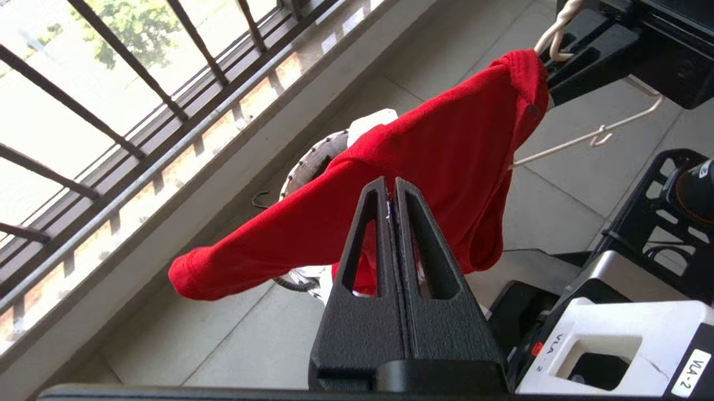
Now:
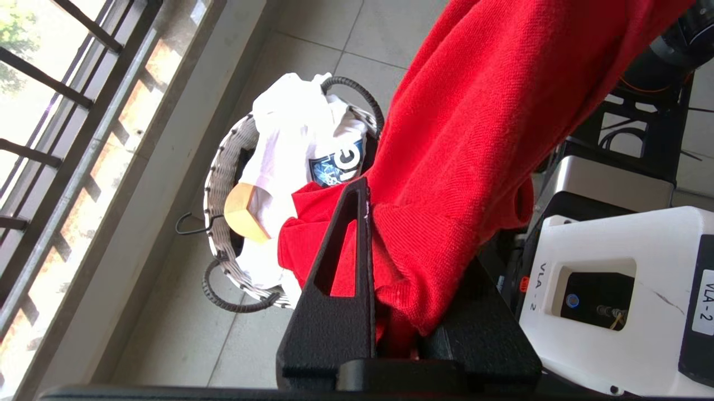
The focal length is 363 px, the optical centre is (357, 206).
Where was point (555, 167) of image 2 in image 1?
[596, 257]
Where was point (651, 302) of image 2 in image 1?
[645, 370]
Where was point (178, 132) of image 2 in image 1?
[277, 127]
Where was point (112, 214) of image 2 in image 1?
[205, 172]
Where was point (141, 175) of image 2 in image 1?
[238, 150]
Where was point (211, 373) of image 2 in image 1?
[220, 341]
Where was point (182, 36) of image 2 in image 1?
[312, 55]
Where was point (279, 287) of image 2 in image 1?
[316, 280]
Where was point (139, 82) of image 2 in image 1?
[266, 79]
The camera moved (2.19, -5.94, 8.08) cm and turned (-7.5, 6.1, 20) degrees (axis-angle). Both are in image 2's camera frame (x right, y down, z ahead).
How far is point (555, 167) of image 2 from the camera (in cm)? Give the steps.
Same point in image 1: (596, 257)
Lens distortion: small
With the camera's turn undone = (596, 257) rotated by (7.5, -6.1, -20) degrees = (540, 135)
Disparity in y = 135 - 167 = -32 px
Pixels from centre = 135 - 206 = -71 px
Depth = (focal length * move down - pixels from centre * move ahead) / disparity = (363 * (-5.94) - (-71) * 8.08) / (-32) = (-2156.22 - (-573.68)) / (-32) = -1582.54 / (-32) = 49.5 cm
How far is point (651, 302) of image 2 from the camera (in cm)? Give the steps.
Same point in image 1: (645, 370)
Lens distortion: small
With the camera's turn undone = (645, 370) rotated by (7.5, -6.1, -20) degrees = (606, 218)
Disparity in y = 218 - 302 = -84 px
Pixels from centre = 218 - 206 = 12 px
Depth = (focal length * move down - pixels from centre * move ahead) / disparity = (363 * (-5.94) - 12 * 8.08) / (-84) = (-2156.22 - 96.96) / (-84) = -2253.18 / (-84) = 26.8 cm
